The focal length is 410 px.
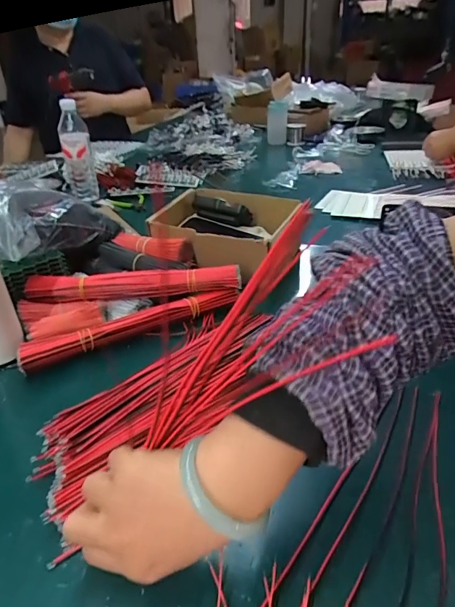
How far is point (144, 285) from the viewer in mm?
573

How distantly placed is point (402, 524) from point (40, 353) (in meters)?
0.42

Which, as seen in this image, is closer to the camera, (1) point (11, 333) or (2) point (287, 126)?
(1) point (11, 333)

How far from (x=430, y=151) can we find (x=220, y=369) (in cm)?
106.4

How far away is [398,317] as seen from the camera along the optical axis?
10.51 inches

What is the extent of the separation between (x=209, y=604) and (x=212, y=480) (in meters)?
0.11

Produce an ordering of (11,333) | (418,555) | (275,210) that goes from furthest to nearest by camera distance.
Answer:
(275,210), (11,333), (418,555)

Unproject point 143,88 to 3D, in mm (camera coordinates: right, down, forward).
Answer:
(-376, -959, 1838)

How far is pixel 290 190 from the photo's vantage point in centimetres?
110.0

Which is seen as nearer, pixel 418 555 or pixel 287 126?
pixel 418 555

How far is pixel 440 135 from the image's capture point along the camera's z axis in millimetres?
1011

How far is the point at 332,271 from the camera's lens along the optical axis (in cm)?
29.5

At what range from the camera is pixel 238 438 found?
0.834 ft

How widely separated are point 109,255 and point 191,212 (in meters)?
0.17

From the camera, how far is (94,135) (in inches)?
61.73

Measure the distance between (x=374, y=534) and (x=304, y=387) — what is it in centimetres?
15.9

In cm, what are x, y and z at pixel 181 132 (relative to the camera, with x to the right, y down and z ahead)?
(-17.7, -66.0, 159.0)

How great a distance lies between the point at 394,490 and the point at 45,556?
0.938 ft

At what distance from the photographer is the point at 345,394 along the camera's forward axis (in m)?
0.26

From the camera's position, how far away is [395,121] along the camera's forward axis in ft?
4.83

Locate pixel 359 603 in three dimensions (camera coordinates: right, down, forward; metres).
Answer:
(0.089, 0.202, 0.278)

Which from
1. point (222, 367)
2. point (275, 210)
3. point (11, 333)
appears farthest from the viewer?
point (275, 210)
